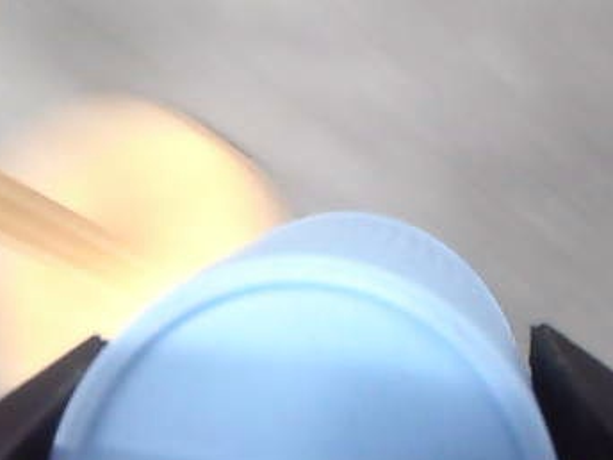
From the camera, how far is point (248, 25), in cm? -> 42 cm
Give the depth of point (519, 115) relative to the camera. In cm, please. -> 35 cm
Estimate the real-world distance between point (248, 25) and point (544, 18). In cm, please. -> 15 cm
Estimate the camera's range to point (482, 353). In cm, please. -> 9 cm
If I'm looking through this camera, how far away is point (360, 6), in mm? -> 399 mm
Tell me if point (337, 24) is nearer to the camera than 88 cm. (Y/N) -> Y
